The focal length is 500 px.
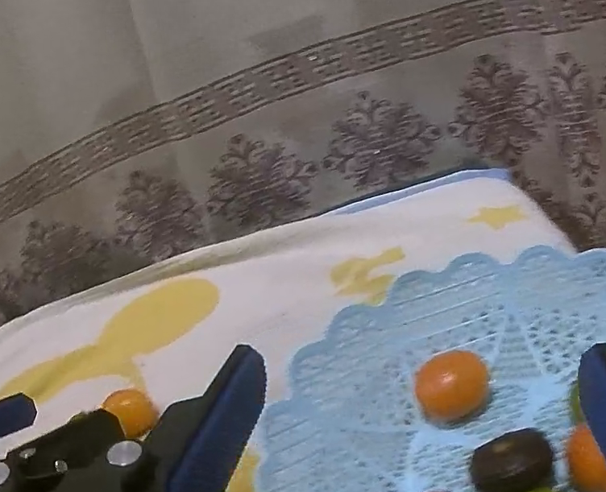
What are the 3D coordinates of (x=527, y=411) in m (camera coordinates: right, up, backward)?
(0.113, -0.089, -0.230)

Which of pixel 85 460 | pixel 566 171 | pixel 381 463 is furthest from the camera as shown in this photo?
pixel 566 171

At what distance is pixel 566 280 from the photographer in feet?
0.816

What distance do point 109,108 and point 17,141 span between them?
15.7 cm

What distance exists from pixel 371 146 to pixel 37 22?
0.465 m

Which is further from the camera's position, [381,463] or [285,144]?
[285,144]

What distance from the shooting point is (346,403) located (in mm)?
258

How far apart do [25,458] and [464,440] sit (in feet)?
0.666

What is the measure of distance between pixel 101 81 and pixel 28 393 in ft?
1.205

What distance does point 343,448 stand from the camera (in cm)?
23.8

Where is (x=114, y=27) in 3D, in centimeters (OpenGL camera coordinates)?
(-24.0, 25.2, -52.8)

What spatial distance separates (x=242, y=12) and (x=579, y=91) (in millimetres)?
380

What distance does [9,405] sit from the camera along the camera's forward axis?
0.229 m

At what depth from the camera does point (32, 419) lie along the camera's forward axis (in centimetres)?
24.2

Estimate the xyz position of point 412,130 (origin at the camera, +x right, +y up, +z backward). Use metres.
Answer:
(0.128, 0.138, -0.573)

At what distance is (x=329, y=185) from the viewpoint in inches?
24.44

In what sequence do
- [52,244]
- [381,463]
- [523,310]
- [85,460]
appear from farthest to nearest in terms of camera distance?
[52,244]
[523,310]
[381,463]
[85,460]

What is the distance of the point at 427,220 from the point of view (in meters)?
0.443

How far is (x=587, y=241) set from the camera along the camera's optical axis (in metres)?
0.514

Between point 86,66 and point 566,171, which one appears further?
point 86,66

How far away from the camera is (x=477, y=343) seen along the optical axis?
0.899 feet

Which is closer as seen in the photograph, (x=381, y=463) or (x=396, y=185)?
(x=381, y=463)

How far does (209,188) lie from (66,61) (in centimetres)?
25.3
